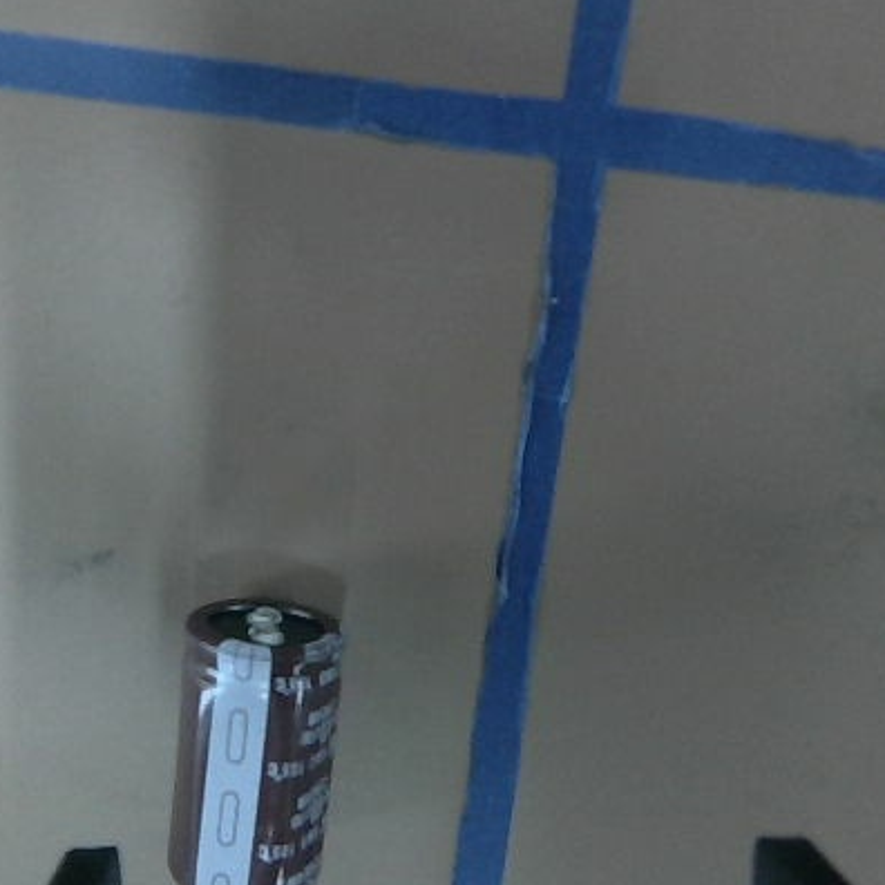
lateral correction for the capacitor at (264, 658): left
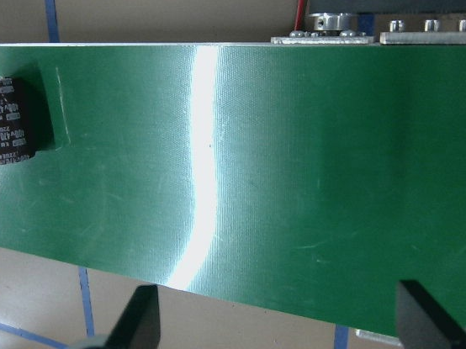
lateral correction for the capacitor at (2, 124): left
